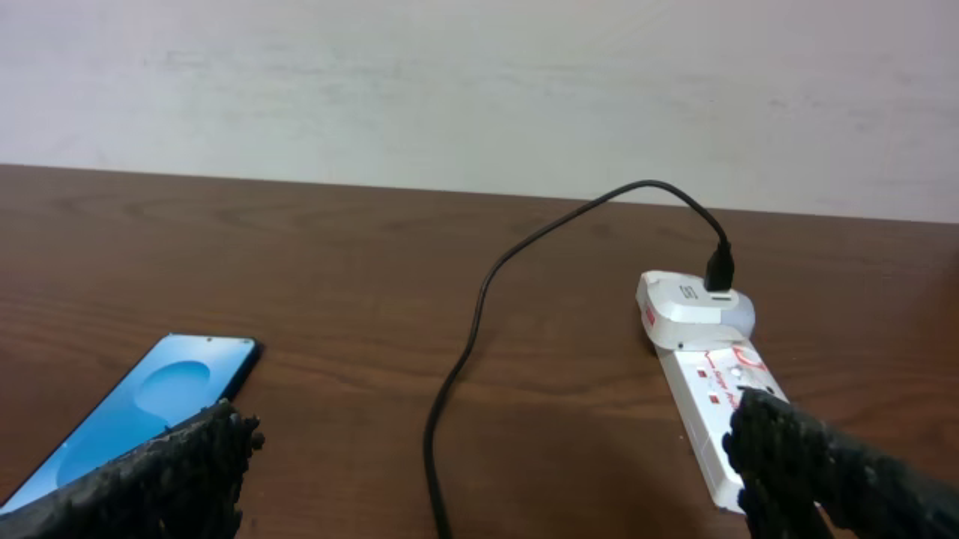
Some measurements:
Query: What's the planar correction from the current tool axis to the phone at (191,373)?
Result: 7.5 in to the left, 5.0 in down
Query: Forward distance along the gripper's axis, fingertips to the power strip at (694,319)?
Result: ~8.0 in
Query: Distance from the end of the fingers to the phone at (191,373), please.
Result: ~11.8 in
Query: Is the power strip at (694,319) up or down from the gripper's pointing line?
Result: Down
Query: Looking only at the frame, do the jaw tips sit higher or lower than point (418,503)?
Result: Higher
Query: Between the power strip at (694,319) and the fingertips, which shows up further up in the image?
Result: The power strip at (694,319)
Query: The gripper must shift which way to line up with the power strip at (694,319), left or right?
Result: Right
